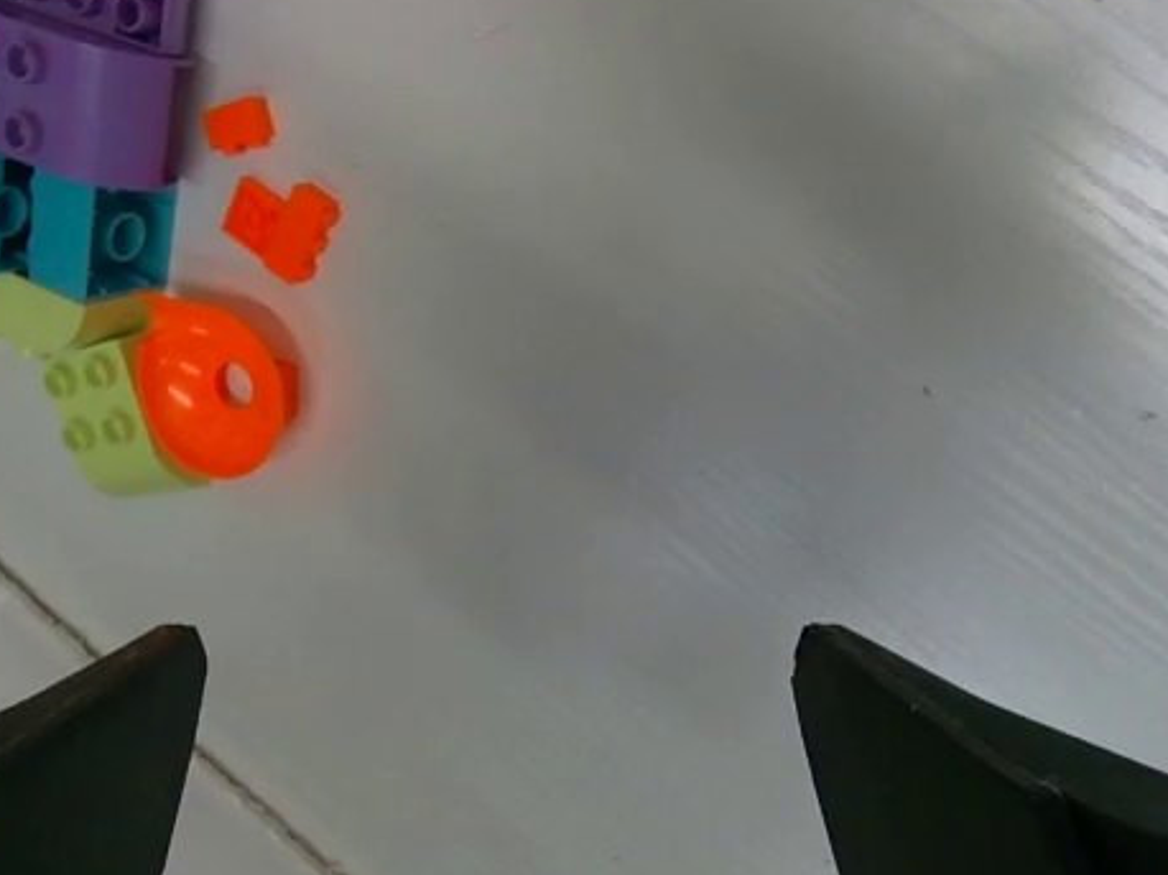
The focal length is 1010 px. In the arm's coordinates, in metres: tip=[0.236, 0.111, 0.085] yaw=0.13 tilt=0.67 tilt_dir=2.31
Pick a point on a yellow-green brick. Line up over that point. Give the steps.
Yellow-green brick: at (121, 442)
Spot straight below the gripper: (678, 468)
Offset right in the picture: about -0.152 m
Offset up in the picture: about -0.003 m
Picture right, in the arm's axes = (cos(yaw), sin(yaw)) = (cos(0.13), sin(0.13)) = (0.992, 0.130)
Picture up, in the arm's axes = (-sin(yaw), cos(yaw)) = (-0.130, 0.992)
Move = offset right * picture right + offset up * picture up = -0.152 * (0.992, 0.130) + (-0.003) * (-0.130, 0.992) = (-0.150, -0.023) m
Goal = tip + move = (0.236, 0.111) + (-0.150, -0.023) = (0.086, 0.088) m
Distance to move = sqrt((-0.150)^2 + (-0.023)^2) = 0.152 m
Lined up before moving (within 0.02 m)? 0.152 >= 0.02, so no
